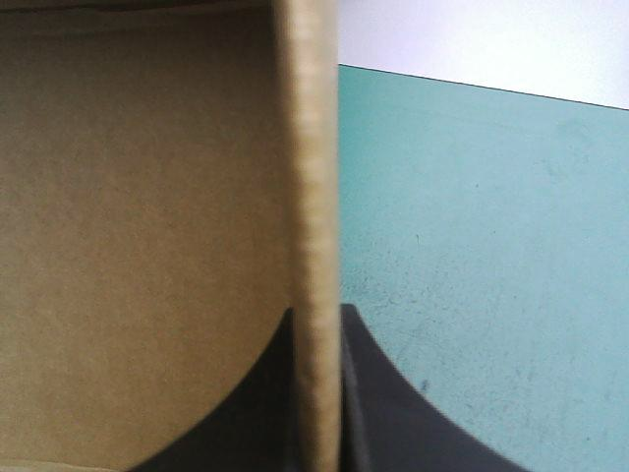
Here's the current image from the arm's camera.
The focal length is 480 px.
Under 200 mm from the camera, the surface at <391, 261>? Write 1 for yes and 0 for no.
0

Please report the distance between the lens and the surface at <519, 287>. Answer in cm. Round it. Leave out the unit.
47

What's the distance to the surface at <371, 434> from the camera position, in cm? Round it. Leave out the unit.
7

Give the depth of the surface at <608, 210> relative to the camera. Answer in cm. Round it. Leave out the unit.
49

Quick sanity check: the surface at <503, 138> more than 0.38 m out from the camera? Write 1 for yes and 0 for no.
1

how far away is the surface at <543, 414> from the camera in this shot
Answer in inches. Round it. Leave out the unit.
16

